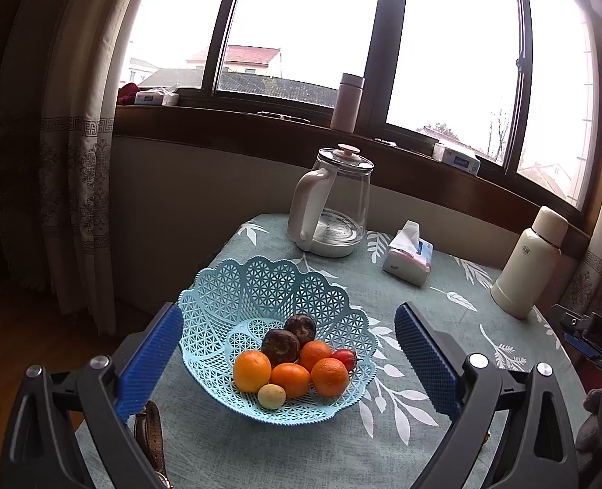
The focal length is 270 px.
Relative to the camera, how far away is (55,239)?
0.707 metres

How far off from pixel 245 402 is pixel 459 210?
730 millimetres

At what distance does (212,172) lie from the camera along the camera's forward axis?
729mm

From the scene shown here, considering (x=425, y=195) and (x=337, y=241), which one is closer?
(x=337, y=241)

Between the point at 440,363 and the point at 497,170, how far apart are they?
954 millimetres

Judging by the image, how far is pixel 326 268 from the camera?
0.481m

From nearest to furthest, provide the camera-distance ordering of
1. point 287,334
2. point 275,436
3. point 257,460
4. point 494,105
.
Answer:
point 257,460
point 275,436
point 287,334
point 494,105

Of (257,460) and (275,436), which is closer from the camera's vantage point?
(257,460)

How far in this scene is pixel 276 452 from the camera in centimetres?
18.7

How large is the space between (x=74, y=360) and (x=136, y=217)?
0.689m

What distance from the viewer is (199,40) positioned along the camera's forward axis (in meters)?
0.684

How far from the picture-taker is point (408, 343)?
100 mm

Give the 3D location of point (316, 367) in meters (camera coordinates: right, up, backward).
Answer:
(0.016, -0.119, -0.240)

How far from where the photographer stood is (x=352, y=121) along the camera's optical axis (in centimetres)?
64.8

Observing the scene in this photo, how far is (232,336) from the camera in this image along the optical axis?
0.292 m

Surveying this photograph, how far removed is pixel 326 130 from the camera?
64.9 cm

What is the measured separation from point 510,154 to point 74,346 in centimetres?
184.7

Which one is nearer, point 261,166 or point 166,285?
point 261,166

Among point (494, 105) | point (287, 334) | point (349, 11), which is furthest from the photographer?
point (494, 105)

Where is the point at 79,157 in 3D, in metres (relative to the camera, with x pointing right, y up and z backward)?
(-0.685, 0.261, -0.591)

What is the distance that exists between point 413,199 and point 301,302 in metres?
0.499

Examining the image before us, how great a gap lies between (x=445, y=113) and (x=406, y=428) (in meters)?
0.877

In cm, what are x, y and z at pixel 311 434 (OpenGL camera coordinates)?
(1.3, -18.2, -21.0)
